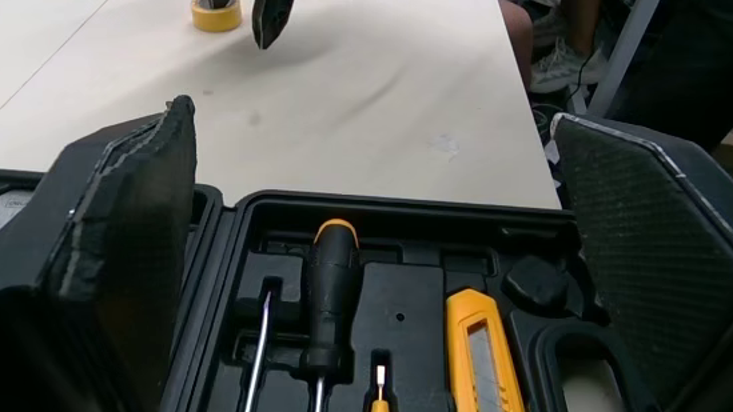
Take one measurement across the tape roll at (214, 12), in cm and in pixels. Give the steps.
Real size ≈ 4.2 cm
Endpoints: (192, 12), (240, 12)
Apparent size = 240 - 192 = 48 px
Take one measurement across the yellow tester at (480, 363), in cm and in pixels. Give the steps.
Real size ≈ 2.7 cm
Endpoints: (450, 368), (510, 359)
Apparent size = sqrt((510 - 450)^2 + (368 - 359)^2) = 61 px
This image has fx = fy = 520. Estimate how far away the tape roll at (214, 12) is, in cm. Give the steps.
Depth = focal length * real size / apparent size = 520 * 4.2 / 48 = 45.5 cm
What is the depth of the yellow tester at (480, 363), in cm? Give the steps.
Depth = focal length * real size / apparent size = 520 * 2.7 / 61 = 23.0 cm
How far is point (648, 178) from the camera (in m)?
0.071
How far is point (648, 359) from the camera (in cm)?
7.2
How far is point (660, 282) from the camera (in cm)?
6.8
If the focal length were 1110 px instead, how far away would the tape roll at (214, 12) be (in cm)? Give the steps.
Depth = focal length * real size / apparent size = 1110 * 4.2 / 48 = 97.1 cm
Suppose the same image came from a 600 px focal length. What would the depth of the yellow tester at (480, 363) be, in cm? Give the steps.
Depth = focal length * real size / apparent size = 600 * 2.7 / 61 = 26.6 cm
